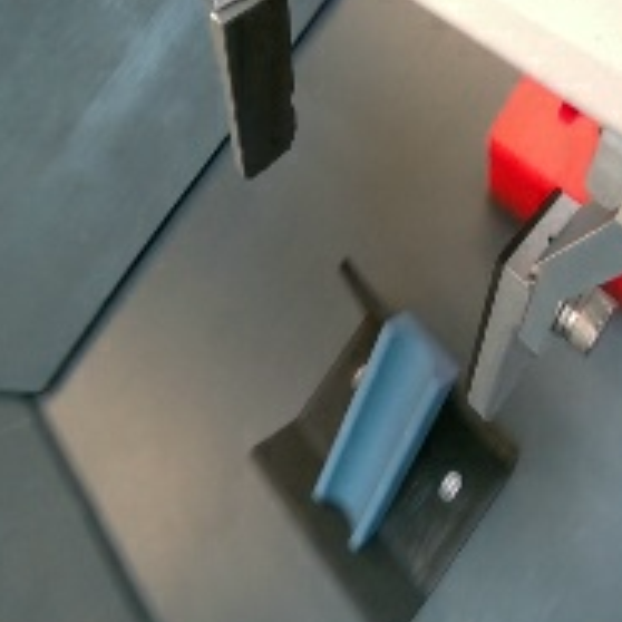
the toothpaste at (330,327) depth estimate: Not found.
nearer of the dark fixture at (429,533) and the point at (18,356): The dark fixture at (429,533).
